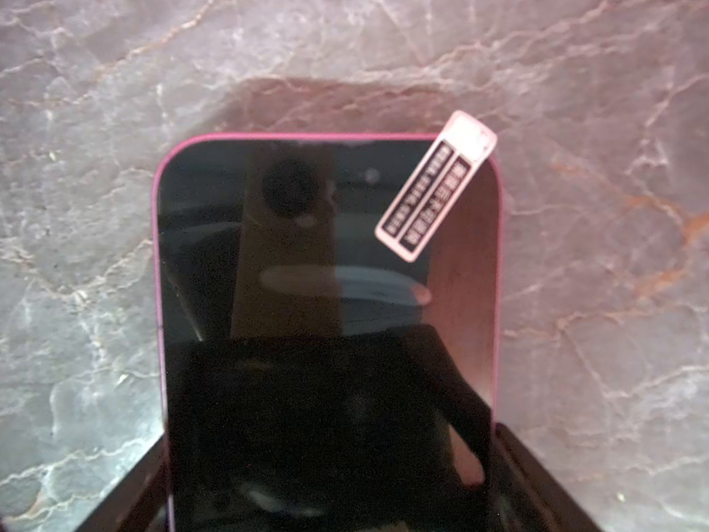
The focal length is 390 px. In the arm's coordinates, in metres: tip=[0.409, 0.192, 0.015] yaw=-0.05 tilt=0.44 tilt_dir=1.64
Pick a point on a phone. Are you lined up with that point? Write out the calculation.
Phone: pixel (330, 344)
Going straight down, the gripper lands at: (325, 443)
Error right in the picture ≈ 0.002 m
Error up in the picture ≈ 0.028 m
Picture right, in the arm's axes = (cos(yaw), sin(yaw)) = (cos(-0.05), sin(-0.05)) = (0.999, -0.050)
Picture up, in the arm's axes = (-sin(yaw), cos(yaw)) = (0.050, 0.999)
Move = error right · picture right + error up · picture up = 0.002 · (0.999, -0.050) + 0.028 · (0.050, 0.999) = (0.003, 0.028) m
Target = tip + move = (0.409, 0.192) + (0.003, 0.028) = (0.412, 0.220) m
Length of the move = √(0.003² + 0.028²) = 0.028 m
Lined up (within 0.02 m)? 0.028 ≥ 0.02, so no
